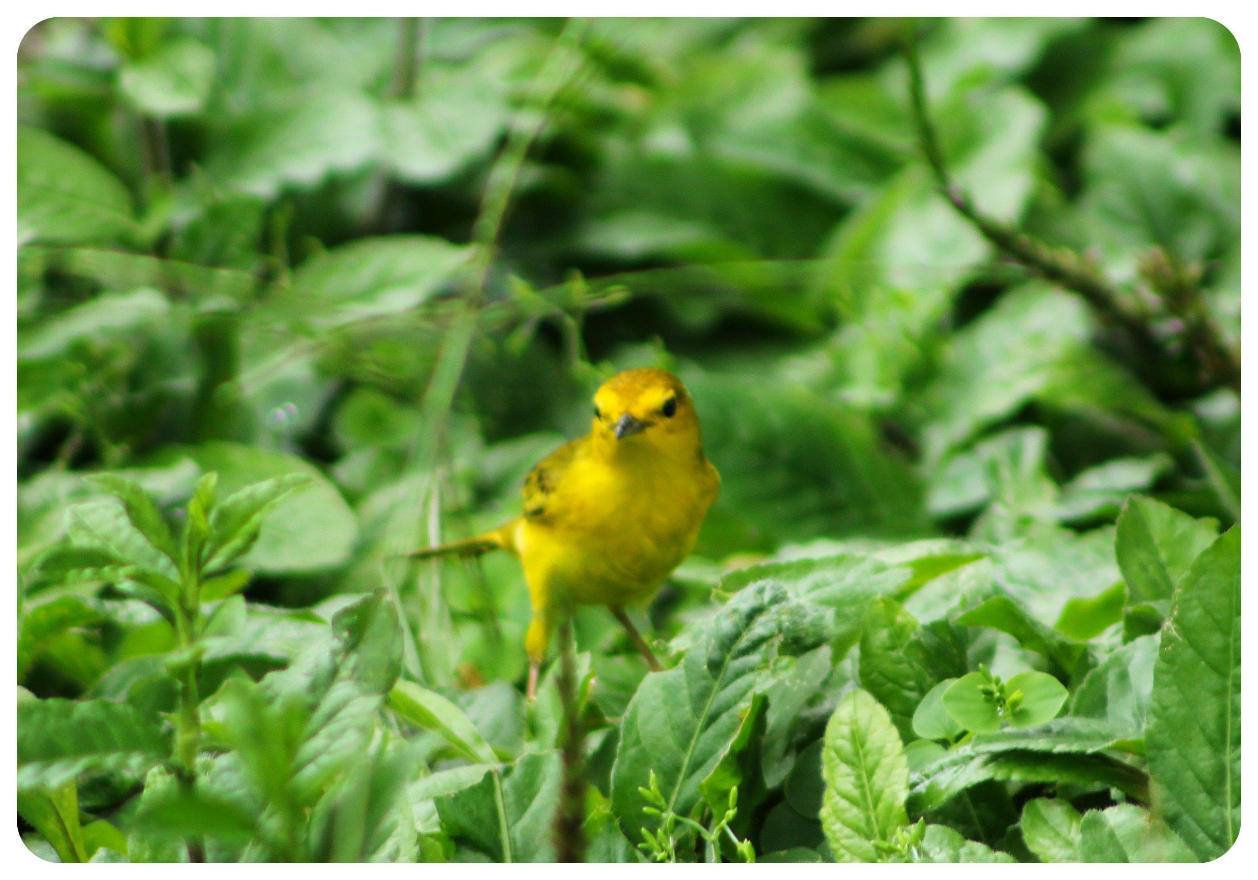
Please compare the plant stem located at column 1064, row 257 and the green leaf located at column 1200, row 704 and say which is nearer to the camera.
The green leaf
